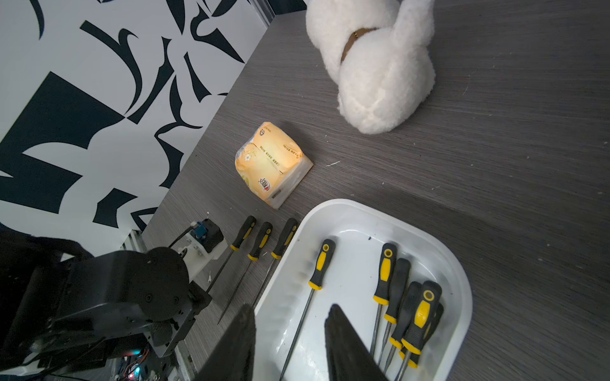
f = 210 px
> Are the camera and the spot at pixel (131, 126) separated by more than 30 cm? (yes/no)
Yes
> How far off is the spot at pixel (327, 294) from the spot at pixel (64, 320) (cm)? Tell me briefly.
Around 24.0 cm.
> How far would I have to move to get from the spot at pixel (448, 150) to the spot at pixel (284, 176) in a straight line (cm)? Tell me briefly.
approx 21.6 cm
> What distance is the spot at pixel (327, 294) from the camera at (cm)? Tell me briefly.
The camera is 26.9 cm from the spot at pixel (327, 294).
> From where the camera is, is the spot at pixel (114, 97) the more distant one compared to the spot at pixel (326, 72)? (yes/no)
Yes
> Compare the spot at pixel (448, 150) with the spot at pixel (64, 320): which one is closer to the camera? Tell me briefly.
Looks like the spot at pixel (64, 320).
